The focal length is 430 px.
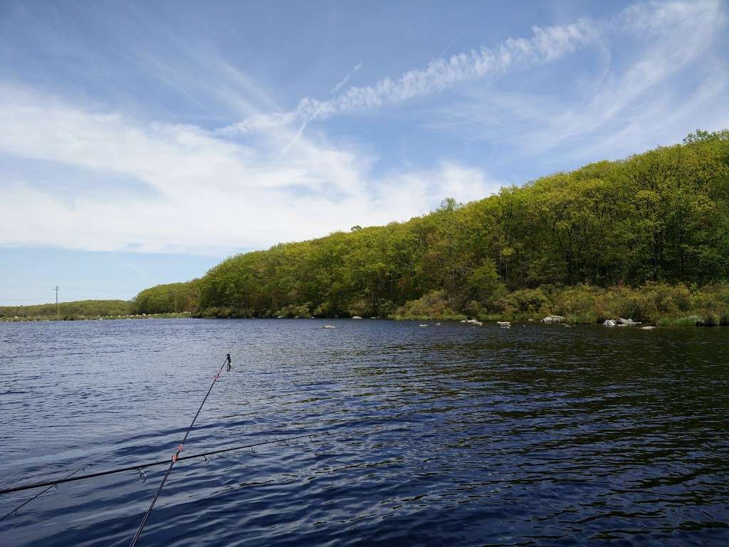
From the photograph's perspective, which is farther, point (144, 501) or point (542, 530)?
point (144, 501)

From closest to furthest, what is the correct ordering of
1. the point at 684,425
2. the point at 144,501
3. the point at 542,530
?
the point at 542,530, the point at 144,501, the point at 684,425

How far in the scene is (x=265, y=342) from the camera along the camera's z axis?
4369cm

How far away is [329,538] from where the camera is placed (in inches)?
265

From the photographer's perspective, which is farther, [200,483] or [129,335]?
[129,335]

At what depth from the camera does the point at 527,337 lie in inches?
1510

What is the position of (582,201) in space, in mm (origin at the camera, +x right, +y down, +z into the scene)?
(36293, -11900, 71188)

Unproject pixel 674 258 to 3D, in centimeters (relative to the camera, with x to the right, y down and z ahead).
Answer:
(4480, -211, 6184)

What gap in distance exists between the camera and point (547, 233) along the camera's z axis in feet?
259

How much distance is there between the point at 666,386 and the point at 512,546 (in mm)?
14775

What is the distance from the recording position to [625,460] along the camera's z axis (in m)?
9.78

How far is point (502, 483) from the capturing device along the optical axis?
344 inches

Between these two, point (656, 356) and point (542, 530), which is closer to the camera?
point (542, 530)

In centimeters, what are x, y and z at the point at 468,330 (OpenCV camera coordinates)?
(1193, 660, 4931)

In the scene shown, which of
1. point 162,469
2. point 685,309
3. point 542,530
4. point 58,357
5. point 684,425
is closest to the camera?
point 542,530

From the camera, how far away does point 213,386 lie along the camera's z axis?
20094mm

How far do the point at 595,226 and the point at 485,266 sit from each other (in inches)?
752

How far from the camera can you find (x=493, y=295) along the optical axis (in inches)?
2906

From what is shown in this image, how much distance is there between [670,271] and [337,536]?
7180cm

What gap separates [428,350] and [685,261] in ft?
166

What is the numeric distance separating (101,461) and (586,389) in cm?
1688

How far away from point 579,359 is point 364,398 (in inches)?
592

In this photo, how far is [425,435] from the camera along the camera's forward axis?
39.4 feet
